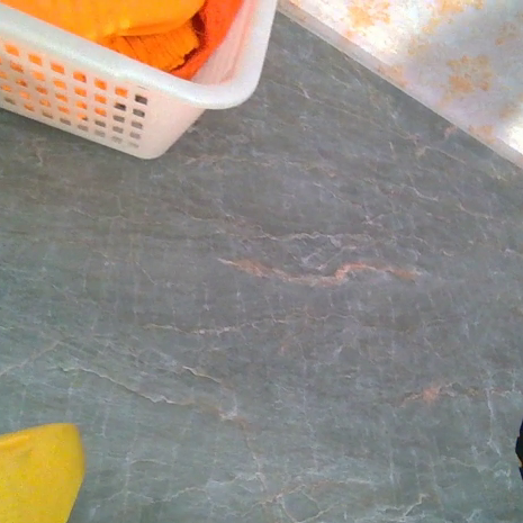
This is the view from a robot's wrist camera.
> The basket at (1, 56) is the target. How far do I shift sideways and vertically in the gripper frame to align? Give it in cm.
Move 14.8 centimetres to the left and 7.3 centimetres up.
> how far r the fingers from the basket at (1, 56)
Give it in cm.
I'd put it at 23.6 centimetres.
